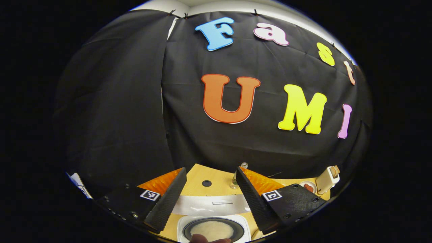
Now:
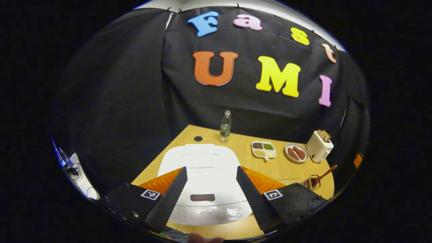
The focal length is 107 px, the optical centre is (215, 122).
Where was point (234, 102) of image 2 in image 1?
[250, 143]
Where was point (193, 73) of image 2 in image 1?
[202, 104]
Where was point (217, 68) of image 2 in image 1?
[232, 100]
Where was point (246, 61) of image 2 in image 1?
[270, 92]
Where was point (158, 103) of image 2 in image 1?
[158, 138]
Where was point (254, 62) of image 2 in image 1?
[279, 93]
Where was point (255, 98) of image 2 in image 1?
[275, 139]
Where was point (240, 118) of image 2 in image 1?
[255, 161]
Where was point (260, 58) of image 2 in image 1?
[286, 87]
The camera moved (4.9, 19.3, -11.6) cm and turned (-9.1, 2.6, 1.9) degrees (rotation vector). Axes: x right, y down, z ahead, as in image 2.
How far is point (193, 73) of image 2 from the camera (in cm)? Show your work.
Match in image 1: (202, 104)
Lens distortion: too large to triangulate
Estimated depth ≈ 70.1 cm
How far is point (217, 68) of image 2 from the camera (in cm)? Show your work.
Match in image 1: (232, 100)
Lens distortion: too large to triangulate
Estimated depth ≈ 64.9 cm
